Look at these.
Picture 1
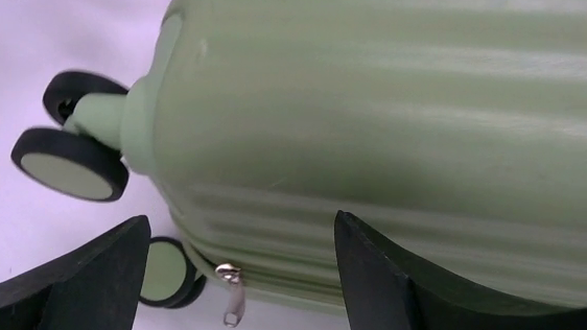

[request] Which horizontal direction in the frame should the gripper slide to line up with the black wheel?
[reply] left
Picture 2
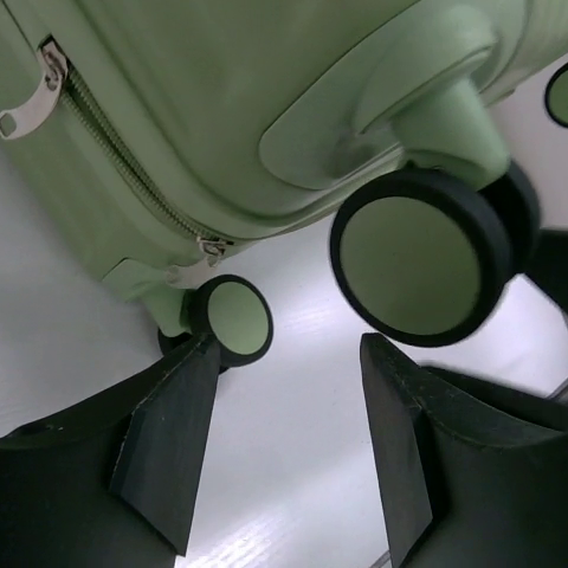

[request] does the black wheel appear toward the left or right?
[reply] right
